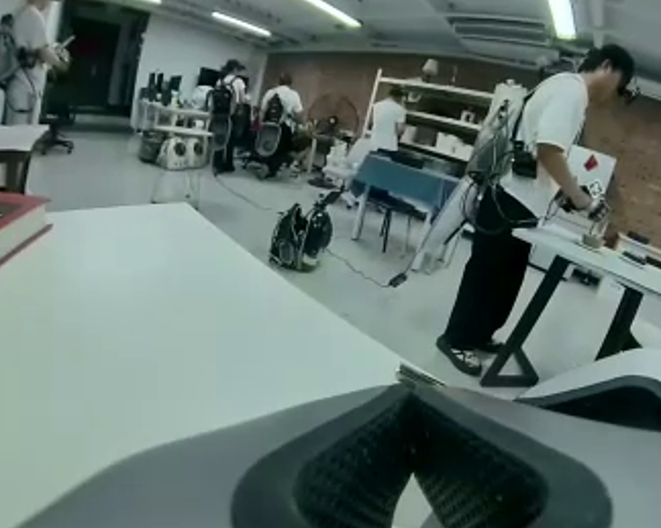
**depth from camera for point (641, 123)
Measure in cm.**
222.0 cm

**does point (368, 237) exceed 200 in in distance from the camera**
nope

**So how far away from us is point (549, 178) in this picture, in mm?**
1035 mm

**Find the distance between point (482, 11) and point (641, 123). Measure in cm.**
243.2 cm

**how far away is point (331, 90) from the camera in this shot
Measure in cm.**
468.7 cm

